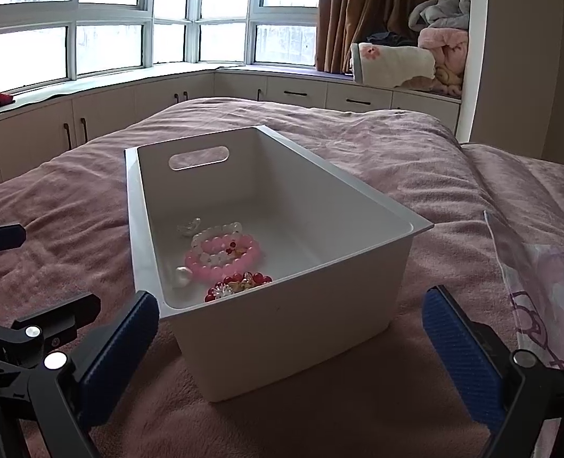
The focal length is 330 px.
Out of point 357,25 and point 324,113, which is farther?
point 357,25

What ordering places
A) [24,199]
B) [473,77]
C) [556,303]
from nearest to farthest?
1. [556,303]
2. [24,199]
3. [473,77]

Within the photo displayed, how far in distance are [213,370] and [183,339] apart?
0.035m

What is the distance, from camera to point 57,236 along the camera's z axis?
0.344 m

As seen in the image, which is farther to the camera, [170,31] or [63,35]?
[170,31]

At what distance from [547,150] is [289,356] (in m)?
1.575

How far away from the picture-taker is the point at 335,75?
1.766 m

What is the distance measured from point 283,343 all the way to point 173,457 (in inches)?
4.06

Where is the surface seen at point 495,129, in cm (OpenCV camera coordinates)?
(92.7, -41.1, 115.0)

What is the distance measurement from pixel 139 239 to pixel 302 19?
7.765 feet

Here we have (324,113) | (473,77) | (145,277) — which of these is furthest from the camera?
(473,77)

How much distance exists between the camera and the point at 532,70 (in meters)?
0.957

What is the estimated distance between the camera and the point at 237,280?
0.302 meters

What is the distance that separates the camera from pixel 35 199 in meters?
0.405

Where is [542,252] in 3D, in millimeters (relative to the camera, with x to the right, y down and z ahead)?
(310, 38, 299)

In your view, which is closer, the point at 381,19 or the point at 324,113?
the point at 324,113

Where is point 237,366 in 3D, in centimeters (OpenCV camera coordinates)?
(-2.6, 8.2, 18.1)

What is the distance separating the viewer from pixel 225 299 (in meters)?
0.152

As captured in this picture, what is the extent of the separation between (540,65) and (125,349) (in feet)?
5.207

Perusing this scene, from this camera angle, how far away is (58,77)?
4.585ft

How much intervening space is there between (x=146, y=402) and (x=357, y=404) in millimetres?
141

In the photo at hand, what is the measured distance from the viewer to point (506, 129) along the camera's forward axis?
3.704ft

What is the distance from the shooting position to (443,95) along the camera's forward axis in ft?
4.858
